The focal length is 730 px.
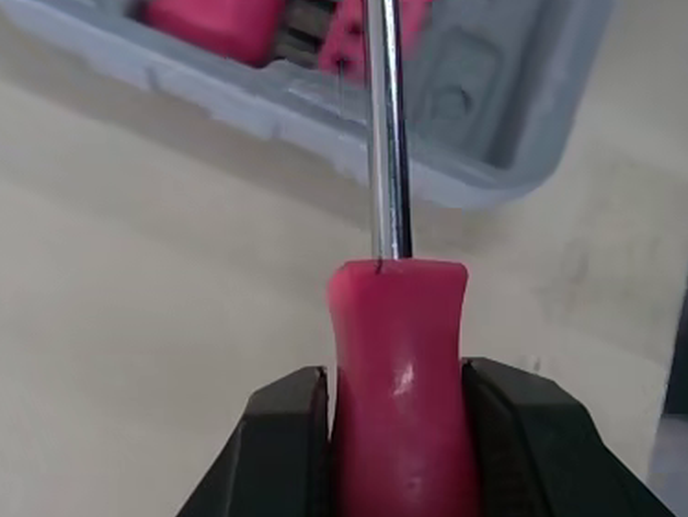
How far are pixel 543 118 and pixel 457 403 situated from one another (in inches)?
2.95

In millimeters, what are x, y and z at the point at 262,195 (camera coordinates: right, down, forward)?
(-17, -12, 148)

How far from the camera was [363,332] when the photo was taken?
8.9cm

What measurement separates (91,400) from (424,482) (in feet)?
0.261

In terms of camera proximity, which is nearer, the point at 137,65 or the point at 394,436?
the point at 394,436

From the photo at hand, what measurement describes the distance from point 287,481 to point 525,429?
0.025m

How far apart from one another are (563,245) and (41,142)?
0.110 meters

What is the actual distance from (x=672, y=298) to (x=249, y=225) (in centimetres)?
9.3

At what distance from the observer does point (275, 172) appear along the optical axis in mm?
149

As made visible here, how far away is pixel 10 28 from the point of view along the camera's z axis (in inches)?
5.83

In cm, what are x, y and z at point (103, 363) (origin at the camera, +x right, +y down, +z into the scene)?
(-4.7, 2.0, 13.8)

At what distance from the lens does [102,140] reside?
0.147 meters

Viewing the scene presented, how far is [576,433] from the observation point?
0.238 feet

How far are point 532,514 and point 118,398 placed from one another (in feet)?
0.309

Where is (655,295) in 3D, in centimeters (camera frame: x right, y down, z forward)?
(6.8, 0.8, 15.6)

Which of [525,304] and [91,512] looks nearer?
[91,512]

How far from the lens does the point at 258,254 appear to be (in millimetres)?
146

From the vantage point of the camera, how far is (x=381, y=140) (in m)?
0.103

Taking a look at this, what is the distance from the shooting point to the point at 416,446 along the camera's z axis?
8.3 cm

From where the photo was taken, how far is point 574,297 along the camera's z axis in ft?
0.505

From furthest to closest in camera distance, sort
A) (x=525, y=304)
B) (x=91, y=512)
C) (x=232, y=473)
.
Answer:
(x=525, y=304) > (x=91, y=512) > (x=232, y=473)

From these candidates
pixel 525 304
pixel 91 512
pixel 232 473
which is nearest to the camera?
pixel 232 473
